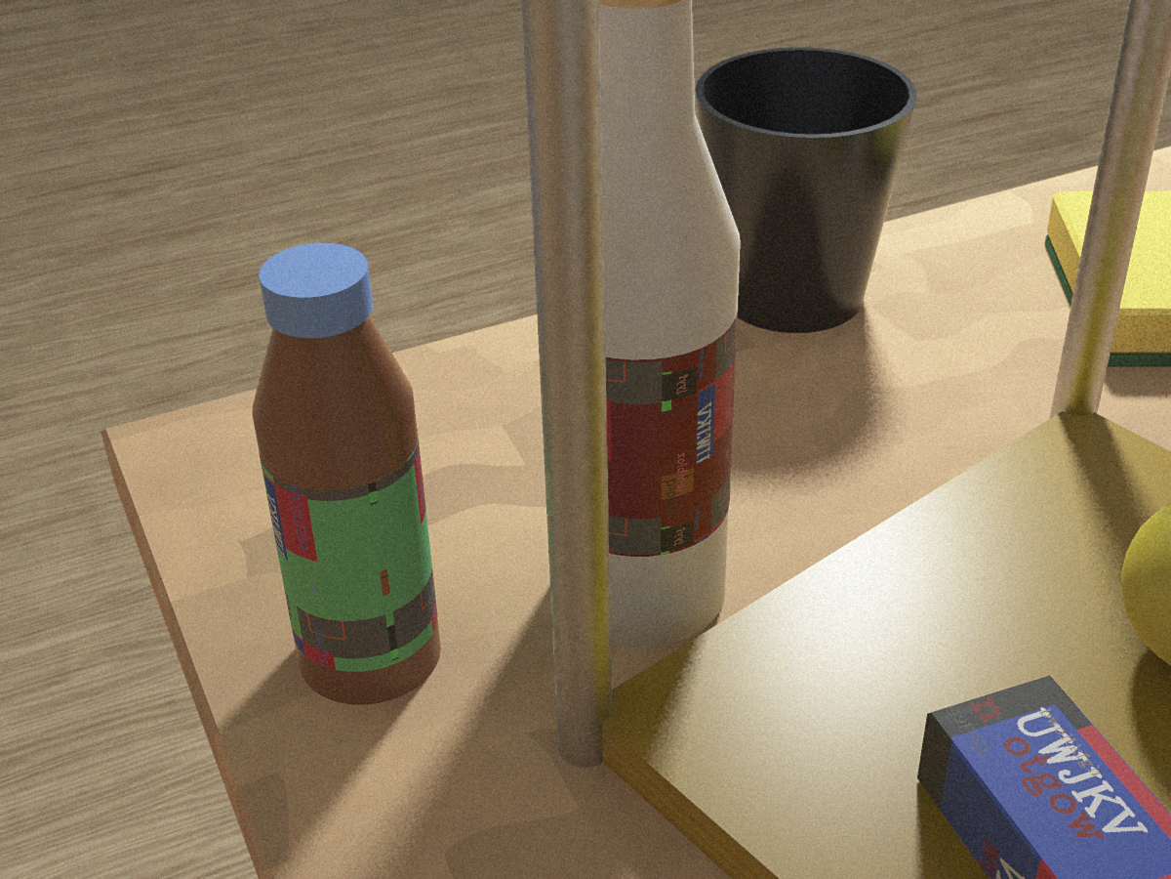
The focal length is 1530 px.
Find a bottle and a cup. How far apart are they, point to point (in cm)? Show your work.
Bottle: pixel (343, 481), depth ~ 44.1 cm
Cup: pixel (805, 181), depth ~ 61.1 cm
Difference in the image plane ~ 19.5 cm
Depth difference = 61.1 - 44.1 = 17.0 cm
Straight-line distance = sqrt(difference in the image plane**2 + depth difference**2) = sqrt(19.5**2 + 17.0**2) = 25.9 cm
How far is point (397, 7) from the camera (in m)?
2.684
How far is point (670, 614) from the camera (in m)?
0.506
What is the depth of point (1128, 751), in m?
0.448
